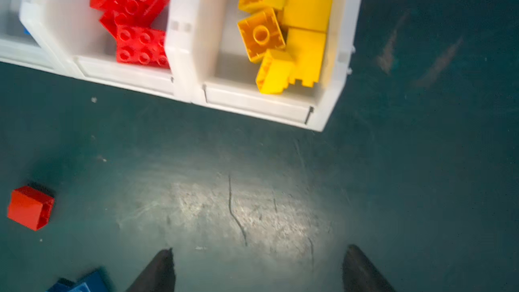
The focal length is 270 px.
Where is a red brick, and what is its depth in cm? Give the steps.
Location: (30, 207)
Endpoints: (11, 199), (49, 216)
Apparent span = sqrt((49 - 11)^2 + (216 - 199)^2) = 42 px
Real span ≈ 4.4 cm
Distance from the camera = focal length * real span / apparent span = 270 * 4.4 / 42 = 28.3 cm
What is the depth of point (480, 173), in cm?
24.9
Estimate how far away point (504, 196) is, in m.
0.248
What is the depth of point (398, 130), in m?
0.255
